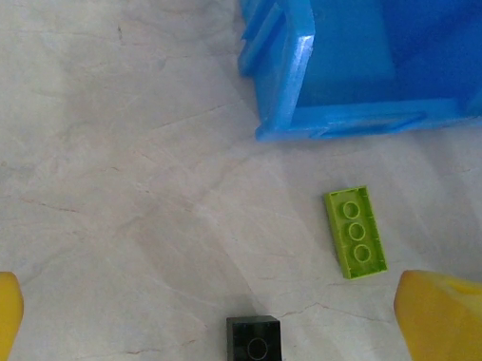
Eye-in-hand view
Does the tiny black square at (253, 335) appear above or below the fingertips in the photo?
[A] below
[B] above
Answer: [A] below
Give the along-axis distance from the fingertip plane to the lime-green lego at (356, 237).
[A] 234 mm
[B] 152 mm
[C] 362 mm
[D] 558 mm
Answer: [B] 152 mm
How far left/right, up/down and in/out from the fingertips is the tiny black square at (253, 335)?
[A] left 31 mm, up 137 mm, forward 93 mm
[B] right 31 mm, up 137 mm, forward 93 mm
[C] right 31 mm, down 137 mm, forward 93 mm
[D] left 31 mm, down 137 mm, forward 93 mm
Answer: [C] right 31 mm, down 137 mm, forward 93 mm
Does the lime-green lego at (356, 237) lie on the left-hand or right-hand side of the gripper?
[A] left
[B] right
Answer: [B] right
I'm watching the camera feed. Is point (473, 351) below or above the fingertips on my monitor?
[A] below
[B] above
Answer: [A] below
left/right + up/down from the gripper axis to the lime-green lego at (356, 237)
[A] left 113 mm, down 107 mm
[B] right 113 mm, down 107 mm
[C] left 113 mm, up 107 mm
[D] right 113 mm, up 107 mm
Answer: [B] right 113 mm, down 107 mm
